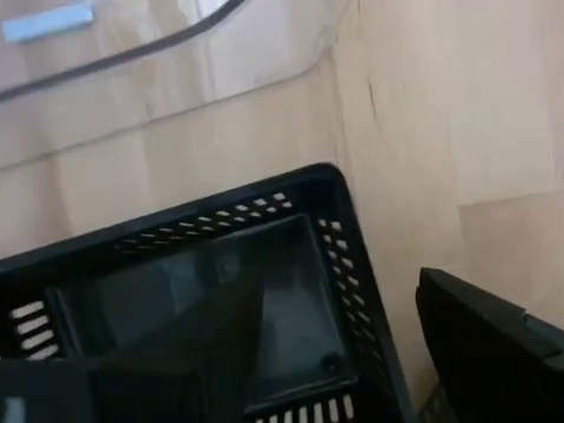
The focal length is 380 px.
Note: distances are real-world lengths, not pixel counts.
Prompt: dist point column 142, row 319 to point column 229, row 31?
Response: ~14.0 centimeters

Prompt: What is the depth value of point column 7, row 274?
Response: ~13.3 centimeters

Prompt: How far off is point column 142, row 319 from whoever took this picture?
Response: ~18.5 centimeters

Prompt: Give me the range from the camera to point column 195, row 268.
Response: ~18.1 centimeters

